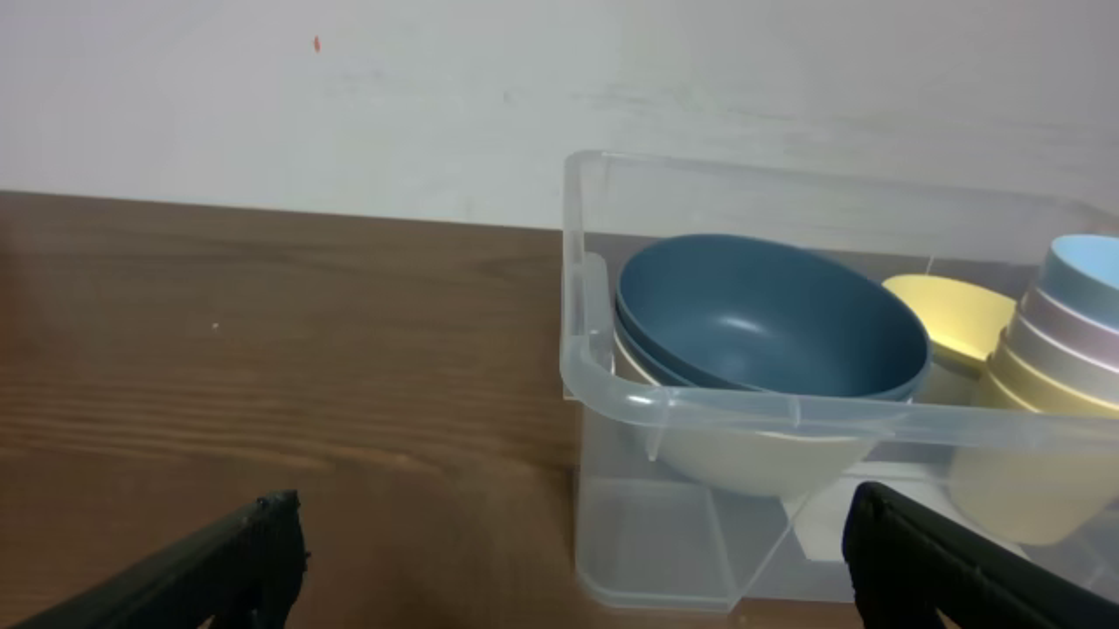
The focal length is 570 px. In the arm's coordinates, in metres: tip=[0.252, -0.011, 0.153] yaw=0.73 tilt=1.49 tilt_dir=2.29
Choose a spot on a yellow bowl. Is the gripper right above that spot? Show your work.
Yellow bowl: pixel (966, 313)
Where the gripper would land: below the picture
Error right in the picture ≈ 0.306 m
Error up in the picture ≈ 0.288 m
Picture right, in the arm's axes = (cos(yaw), sin(yaw)) = (cos(0.73), sin(0.73)) = (0.745, 0.667)
Picture up, in the arm's axes = (-sin(yaw), cos(yaw)) = (-0.667, 0.745)
Move = error right * picture right + error up * picture up = 0.306 * (0.745, 0.667) + 0.288 * (-0.667, 0.745) = (0.036, 0.419) m
Goal = tip + move = (0.252, -0.011) + (0.036, 0.419) = (0.288, 0.408) m
Distance to move = sqrt(0.036^2 + 0.419^2) = 0.421 m
Lined up (within 0.02 m)? 0.421 >= 0.02, so no
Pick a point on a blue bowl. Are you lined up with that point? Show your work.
Blue bowl: pixel (756, 317)
Where the gripper would land: below the picture
Error right in the picture ≈ 0.141 m
Error up in the picture ≈ 0.259 m
Picture right, in the arm's axes = (cos(yaw), sin(yaw)) = (cos(0.73), sin(0.73)) = (0.745, 0.667)
Picture up, in the arm's axes = (-sin(yaw), cos(yaw)) = (-0.667, 0.745)
Move = error right * picture right + error up * picture up = 0.141 * (0.745, 0.667) + 0.259 * (-0.667, 0.745) = (-0.068, 0.287) m
Goal = tip + move = (0.252, -0.011) + (-0.068, 0.287) = (0.184, 0.276) m
Distance to move = sqrt((-0.068)^2 + 0.287^2) = 0.295 m
Lined up (within 0.02 m)? 0.295 >= 0.02, so no
